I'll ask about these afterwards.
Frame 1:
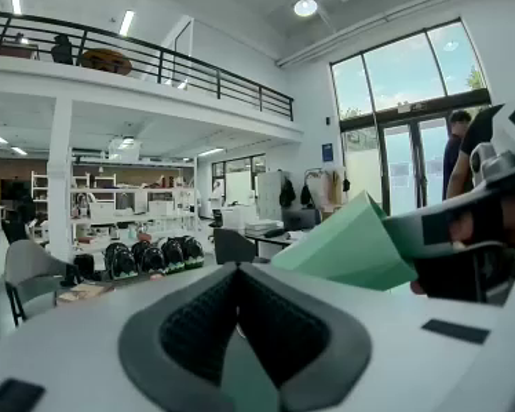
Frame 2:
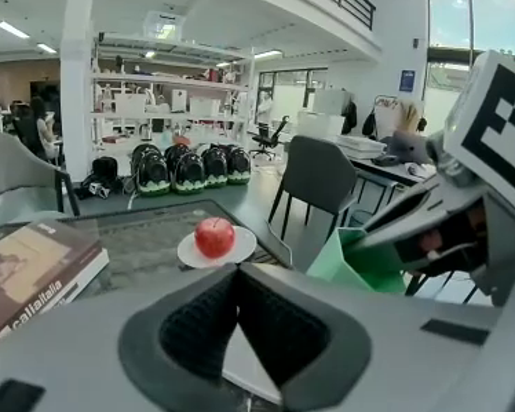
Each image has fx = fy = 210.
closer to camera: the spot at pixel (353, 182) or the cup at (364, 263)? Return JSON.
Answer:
{"estimate": "cup at (364, 263)"}
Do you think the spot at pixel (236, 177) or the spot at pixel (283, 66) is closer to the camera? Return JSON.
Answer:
{"estimate": "spot at pixel (236, 177)"}
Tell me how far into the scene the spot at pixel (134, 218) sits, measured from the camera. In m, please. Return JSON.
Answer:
{"estimate_m": 0.49}
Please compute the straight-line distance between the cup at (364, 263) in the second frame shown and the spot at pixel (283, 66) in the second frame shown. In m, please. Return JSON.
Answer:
{"estimate_m": 6.61}
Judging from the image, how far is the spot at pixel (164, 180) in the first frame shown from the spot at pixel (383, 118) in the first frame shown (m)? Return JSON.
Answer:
{"estimate_m": 4.81}
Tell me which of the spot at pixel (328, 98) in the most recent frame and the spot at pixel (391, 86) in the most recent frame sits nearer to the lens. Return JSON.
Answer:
{"estimate": "spot at pixel (391, 86) in the most recent frame"}
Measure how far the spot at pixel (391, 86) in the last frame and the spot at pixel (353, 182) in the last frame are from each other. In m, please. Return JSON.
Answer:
{"estimate_m": 4.09}
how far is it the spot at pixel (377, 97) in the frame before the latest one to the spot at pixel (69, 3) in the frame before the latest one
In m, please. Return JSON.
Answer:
{"estimate_m": 8.00}
